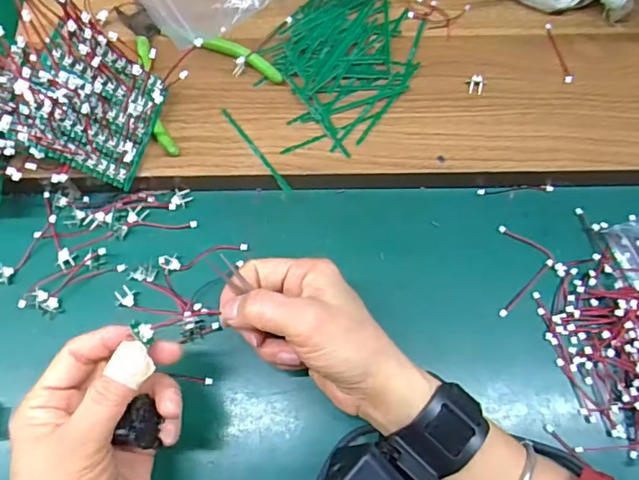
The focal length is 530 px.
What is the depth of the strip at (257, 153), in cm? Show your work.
Endpoints: (223, 108), (288, 191)
Physical size ≈ 7.8 cm
Apparent size = √((288 − 223)² + (191 − 108)²) = 105 px
Depth = focal length × physical size / apparent size = 530 × 7.8 / 105 = 39.4 cm
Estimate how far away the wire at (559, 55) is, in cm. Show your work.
Endpoints: (548, 23), (570, 83)
Physical size ≈ 5.2 cm
Apparent size = √((570 − 548)² + (83 − 23)²) = 64 px
Depth = focal length × physical size / apparent size = 530 × 5.2 / 64 = 43.1 cm
